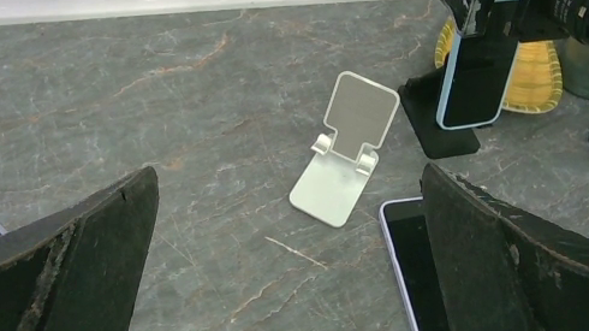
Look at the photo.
- If the black phone stand at pixel <421, 93> were pushed to the left in the image, would it end up nearer the photo's centre?
- yes
- If this image were projected onto a see-through screen, is the black phone stand at pixel <421, 93> on the right or left for viewers on the projector's side?
- right
